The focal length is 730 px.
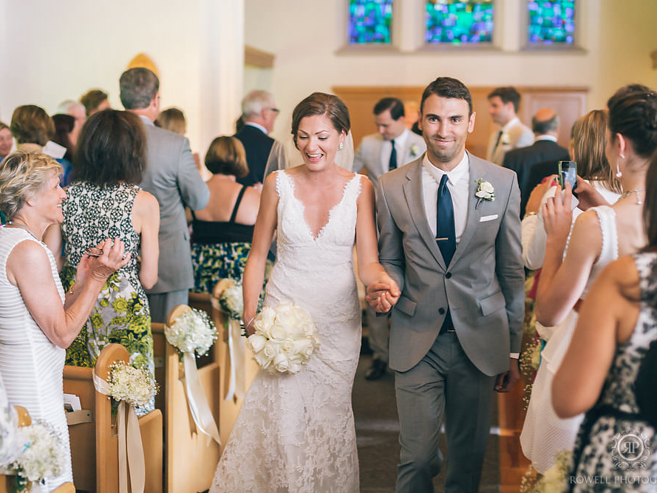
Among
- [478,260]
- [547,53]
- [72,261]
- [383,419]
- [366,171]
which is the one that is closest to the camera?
[478,260]

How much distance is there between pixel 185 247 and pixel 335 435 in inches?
65.4

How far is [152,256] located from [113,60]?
533cm

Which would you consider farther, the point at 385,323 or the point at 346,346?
the point at 385,323

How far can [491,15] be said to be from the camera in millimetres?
12846

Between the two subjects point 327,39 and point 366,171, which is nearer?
point 366,171

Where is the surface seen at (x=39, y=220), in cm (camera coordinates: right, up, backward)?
(-104, 9, -263)

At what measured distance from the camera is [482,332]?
2.96 m

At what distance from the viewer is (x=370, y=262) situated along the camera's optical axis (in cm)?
308

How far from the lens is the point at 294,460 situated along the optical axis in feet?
9.97

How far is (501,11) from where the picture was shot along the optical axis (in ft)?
41.4

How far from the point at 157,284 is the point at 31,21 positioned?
18.2ft

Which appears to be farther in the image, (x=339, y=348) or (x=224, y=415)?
(x=224, y=415)

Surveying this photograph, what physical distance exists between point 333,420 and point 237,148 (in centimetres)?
215

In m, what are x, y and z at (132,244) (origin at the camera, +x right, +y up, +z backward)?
(-0.93, 0.01, -3.47)

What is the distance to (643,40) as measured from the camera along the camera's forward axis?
1221 centimetres

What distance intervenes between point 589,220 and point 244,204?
9.28ft

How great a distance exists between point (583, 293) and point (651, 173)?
84 centimetres

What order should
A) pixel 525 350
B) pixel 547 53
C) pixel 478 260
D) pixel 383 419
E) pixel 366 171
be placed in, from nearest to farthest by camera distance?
pixel 478 260, pixel 525 350, pixel 383 419, pixel 366 171, pixel 547 53

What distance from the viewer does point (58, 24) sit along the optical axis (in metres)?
8.34

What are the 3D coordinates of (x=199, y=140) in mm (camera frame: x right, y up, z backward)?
(-1368, 1118, -7741)

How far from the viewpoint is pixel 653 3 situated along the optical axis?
12061 millimetres

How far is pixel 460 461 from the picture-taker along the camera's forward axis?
3.07 metres
